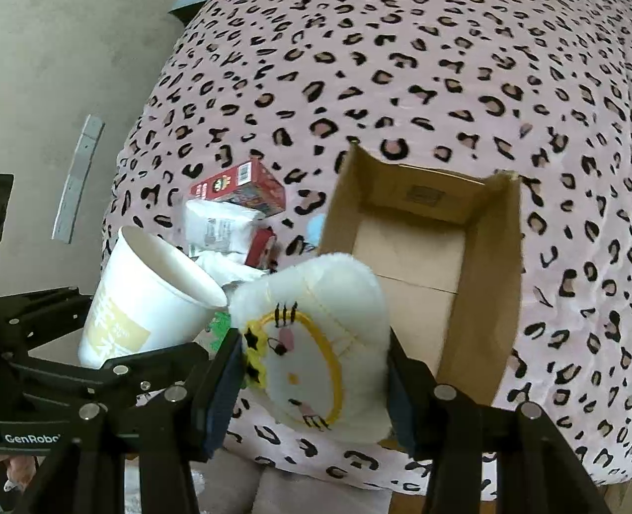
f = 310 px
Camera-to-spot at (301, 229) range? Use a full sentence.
Judging by eye, the spot at (301, 229) is 43.7 cm from the camera.
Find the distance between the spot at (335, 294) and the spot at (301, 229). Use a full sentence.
The spot at (301, 229) lies at a distance from the spot at (335, 294) of about 34.4 cm.
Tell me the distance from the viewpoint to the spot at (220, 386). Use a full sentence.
The distance between the lens and the spot at (220, 386) is 8.2 cm.
